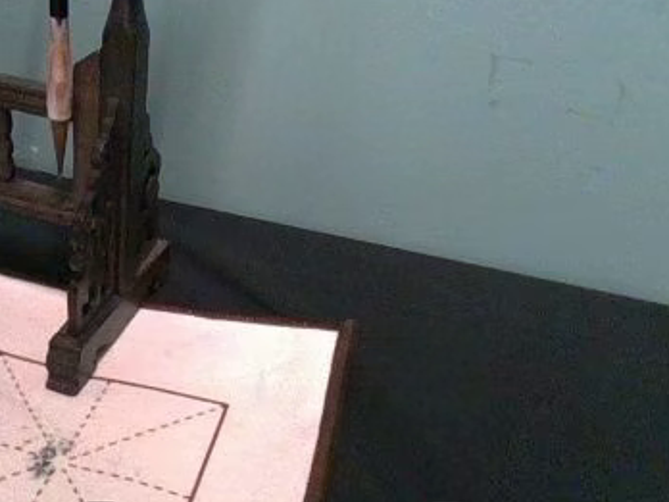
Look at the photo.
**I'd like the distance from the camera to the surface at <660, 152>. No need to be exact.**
397 mm

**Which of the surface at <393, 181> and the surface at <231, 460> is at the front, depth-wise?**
the surface at <231, 460>

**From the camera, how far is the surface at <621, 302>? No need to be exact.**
419 mm

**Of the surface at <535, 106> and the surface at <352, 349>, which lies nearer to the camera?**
the surface at <352, 349>

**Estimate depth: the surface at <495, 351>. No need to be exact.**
364 mm

